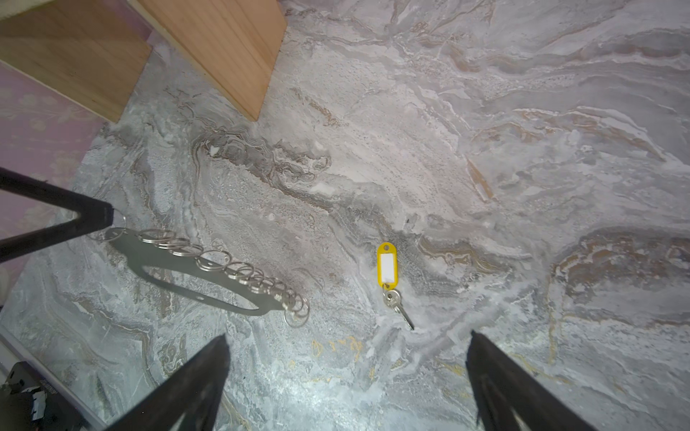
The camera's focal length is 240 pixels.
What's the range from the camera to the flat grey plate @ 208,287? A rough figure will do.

34 cm

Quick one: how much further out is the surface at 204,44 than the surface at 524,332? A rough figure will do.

9 cm

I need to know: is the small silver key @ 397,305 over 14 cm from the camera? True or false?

True

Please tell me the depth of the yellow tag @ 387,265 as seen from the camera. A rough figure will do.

27 cm

